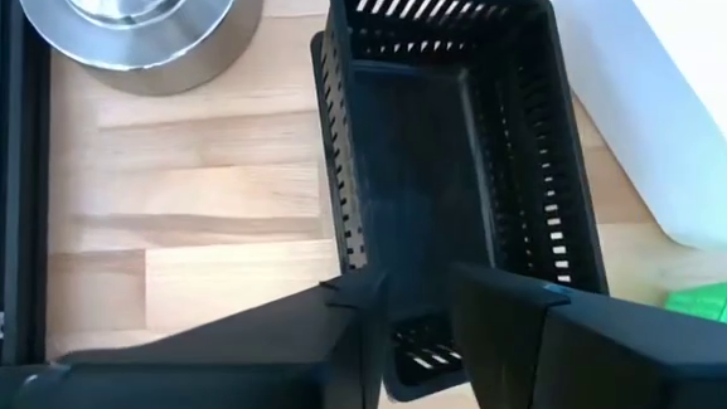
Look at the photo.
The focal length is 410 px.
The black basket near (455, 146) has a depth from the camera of two hundred forty-five millimetres.
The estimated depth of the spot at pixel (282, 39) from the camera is two hundred fifty-six millimetres.
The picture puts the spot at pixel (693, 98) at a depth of one hundred seventy millimetres.
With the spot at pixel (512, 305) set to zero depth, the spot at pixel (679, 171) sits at one hundred thirty-four millimetres.
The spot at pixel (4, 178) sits two hundred thirty-eight millimetres from the camera.
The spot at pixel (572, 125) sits one hundred ninety-seven millimetres from the camera.
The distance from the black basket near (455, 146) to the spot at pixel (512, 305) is one hundred eighty-nine millimetres.
